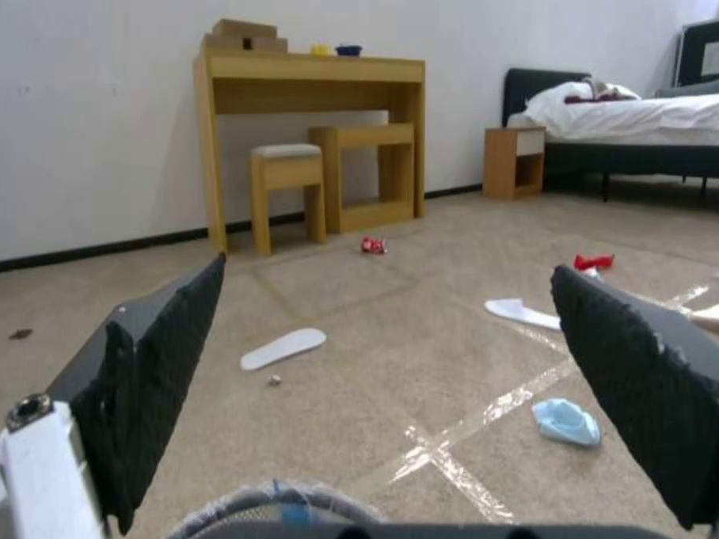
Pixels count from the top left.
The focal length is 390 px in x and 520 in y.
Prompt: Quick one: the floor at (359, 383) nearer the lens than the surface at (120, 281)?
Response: yes

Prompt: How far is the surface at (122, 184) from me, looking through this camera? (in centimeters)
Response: 205.7cm

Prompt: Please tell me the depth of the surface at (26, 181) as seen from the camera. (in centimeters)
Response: 184.3cm

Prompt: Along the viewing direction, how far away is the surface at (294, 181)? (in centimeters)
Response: 198.5cm

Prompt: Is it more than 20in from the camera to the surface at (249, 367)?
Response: yes

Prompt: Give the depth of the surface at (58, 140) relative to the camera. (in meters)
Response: 1.883m

